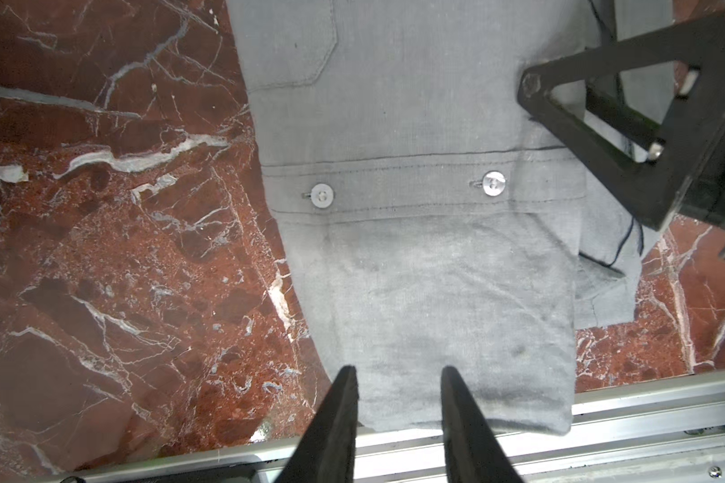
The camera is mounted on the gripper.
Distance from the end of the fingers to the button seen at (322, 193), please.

About 11.0 cm

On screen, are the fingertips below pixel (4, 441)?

No

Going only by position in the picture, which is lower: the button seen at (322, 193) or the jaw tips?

The jaw tips

